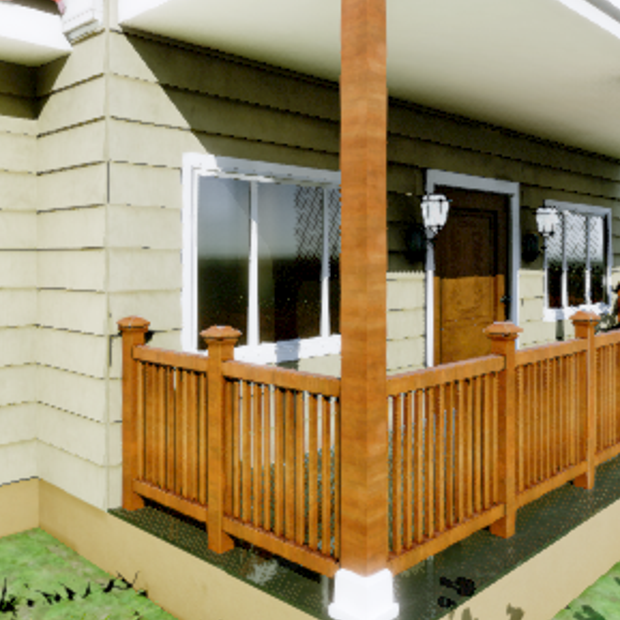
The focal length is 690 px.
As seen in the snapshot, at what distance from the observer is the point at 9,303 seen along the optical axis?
14.4 feet

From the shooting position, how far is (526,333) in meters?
7.63

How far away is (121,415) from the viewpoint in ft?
13.2

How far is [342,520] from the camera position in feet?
9.32

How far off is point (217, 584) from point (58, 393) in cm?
170

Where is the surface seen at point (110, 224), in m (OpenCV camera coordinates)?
(-1.14, -0.51, 3.88)

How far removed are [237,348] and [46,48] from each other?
7.33 ft

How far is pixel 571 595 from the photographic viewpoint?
3.84 meters

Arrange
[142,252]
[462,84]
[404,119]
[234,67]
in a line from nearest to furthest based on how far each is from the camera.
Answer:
[142,252] → [234,67] → [462,84] → [404,119]

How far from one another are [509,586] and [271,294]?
243 centimetres

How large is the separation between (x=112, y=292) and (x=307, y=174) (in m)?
1.80

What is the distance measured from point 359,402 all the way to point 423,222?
3654 mm

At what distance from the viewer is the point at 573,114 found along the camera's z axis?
6.40 m

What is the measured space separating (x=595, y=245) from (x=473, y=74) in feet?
16.1

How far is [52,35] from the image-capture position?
3.98m

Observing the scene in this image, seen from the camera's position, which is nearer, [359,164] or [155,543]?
[359,164]

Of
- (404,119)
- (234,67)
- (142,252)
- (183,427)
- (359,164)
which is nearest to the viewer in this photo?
(359,164)

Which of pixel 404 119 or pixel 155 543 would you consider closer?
pixel 155 543

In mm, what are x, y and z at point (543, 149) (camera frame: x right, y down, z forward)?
(2675, -1868, 7773)

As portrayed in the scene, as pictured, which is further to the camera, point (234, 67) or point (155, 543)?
point (234, 67)

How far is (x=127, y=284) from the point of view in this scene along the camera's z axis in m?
3.99

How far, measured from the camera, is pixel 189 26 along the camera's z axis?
388 centimetres

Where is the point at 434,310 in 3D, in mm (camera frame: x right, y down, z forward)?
(1152, -27, 6399)
